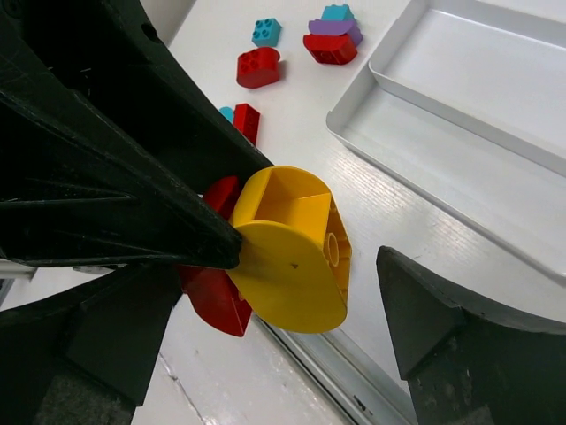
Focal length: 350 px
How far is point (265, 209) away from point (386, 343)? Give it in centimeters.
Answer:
I get 27.5 centimeters.
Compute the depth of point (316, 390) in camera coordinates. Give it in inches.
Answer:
About 14.5 inches.
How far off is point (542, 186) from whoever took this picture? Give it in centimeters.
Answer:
Approximately 30.0 centimeters.
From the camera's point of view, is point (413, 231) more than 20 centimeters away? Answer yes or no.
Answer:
yes
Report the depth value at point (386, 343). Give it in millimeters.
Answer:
The depth is 341 millimeters.
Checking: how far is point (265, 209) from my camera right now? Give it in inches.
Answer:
It's about 4.8 inches away.
